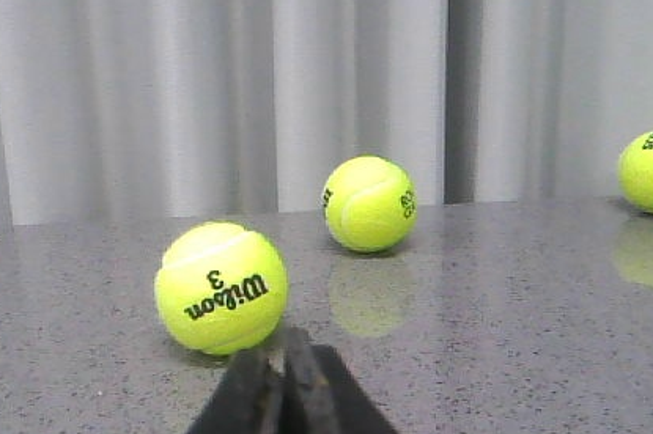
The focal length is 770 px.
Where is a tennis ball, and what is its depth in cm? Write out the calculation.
Pixel: (221, 288)
Opposite edges: (157, 308), (284, 266)
Size in pixels = √((284 − 157)² + (308 − 266)²) = 134 px
Physical size ≈ 6.8 cm
Distance = focal length × physical size ÷ size in pixels = 770 × 6.8 ÷ 134 = 39.1 cm
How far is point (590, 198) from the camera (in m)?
0.679
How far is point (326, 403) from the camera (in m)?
0.098
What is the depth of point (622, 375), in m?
0.365
